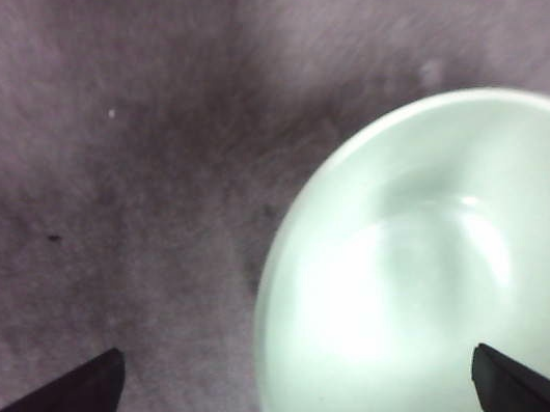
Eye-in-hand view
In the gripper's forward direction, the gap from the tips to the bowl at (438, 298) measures 5.9 cm.
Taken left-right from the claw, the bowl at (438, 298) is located 5.2 cm right.
